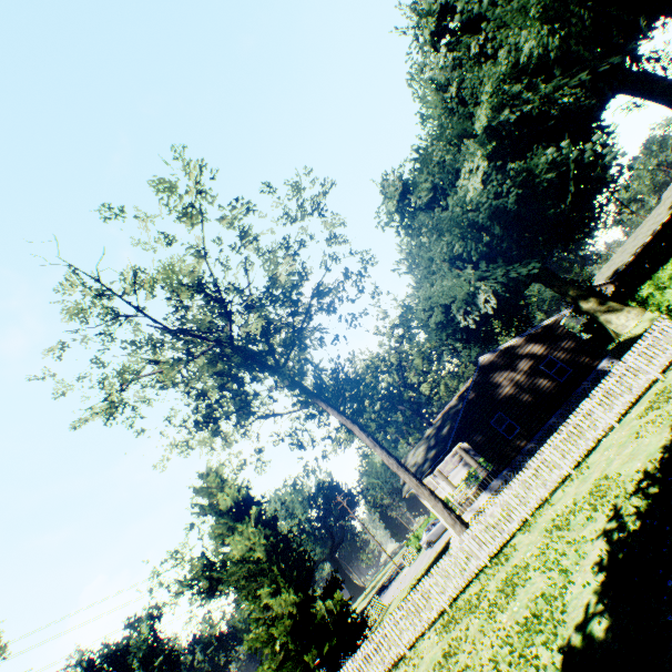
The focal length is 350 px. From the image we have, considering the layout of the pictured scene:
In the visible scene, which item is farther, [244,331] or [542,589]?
[244,331]

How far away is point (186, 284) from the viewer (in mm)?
17106

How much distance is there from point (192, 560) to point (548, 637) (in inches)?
1977

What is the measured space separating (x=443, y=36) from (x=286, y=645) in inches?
1992

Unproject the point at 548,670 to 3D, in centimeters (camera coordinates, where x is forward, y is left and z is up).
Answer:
(639, -379, -596)

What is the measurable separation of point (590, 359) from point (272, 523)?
24100 millimetres

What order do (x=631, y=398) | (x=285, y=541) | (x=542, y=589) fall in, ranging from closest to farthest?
(x=542, y=589) → (x=631, y=398) → (x=285, y=541)

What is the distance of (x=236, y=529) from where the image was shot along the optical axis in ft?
81.4

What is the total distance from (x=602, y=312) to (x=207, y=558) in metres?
50.8

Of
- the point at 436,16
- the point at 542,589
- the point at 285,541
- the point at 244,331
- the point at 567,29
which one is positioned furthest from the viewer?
the point at 436,16

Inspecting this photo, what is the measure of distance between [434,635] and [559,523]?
6.91 metres

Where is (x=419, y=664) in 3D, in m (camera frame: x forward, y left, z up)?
(12.56, -2.93, -11.50)

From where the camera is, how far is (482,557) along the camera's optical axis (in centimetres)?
1458

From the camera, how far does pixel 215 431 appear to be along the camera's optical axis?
20132 mm

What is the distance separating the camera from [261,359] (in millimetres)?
19560

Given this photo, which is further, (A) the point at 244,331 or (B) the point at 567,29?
(B) the point at 567,29

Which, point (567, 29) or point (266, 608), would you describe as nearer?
point (266, 608)

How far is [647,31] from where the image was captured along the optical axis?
23997 mm

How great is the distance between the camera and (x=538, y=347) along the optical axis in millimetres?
24008

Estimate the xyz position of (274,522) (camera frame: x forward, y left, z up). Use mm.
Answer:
(25489, 4388, -13287)

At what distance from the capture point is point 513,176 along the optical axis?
85.9 ft

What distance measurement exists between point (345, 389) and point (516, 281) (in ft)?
60.8

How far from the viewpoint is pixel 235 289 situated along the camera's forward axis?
16.6m
